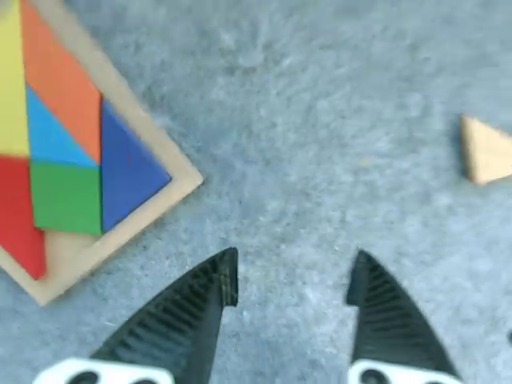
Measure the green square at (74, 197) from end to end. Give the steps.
Physical size: about 3.5 cm
Opposite edges: (32, 197), (100, 197)
Size in pixels = 100 - 32 = 68 px
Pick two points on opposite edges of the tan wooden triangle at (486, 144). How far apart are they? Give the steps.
Physical size: about 2.6 cm
Opposite edges: (486, 124), (486, 182)
Size in pixels = 182 - 124 = 58 px
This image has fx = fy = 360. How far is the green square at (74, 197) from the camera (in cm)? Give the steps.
Depth = focal length * physical size / size in pixels = 360 * 3.5 / 68 = 18.5 cm
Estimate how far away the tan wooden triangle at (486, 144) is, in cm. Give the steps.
Depth = focal length * physical size / size in pixels = 360 * 2.6 / 58 = 16.1 cm
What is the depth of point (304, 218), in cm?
18.5
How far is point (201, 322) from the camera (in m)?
0.09
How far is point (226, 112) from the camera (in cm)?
17.2
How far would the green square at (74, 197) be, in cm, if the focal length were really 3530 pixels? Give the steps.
Depth = focal length * physical size / size in pixels = 3530 * 3.5 / 68 = 181.7 cm
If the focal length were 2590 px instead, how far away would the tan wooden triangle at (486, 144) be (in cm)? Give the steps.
Depth = focal length * physical size / size in pixels = 2590 * 2.6 / 58 = 116.1 cm
